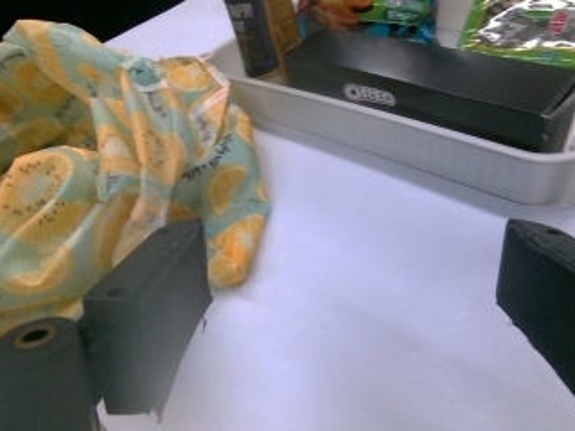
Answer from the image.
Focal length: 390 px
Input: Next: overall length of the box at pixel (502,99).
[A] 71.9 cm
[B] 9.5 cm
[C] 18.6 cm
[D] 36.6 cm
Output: C
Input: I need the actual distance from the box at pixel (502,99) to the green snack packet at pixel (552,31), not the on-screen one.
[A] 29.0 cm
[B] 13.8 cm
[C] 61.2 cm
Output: B
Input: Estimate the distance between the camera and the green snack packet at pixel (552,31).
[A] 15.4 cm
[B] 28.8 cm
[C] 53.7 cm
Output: B
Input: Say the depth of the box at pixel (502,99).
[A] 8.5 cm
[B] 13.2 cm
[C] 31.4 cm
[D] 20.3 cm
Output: D
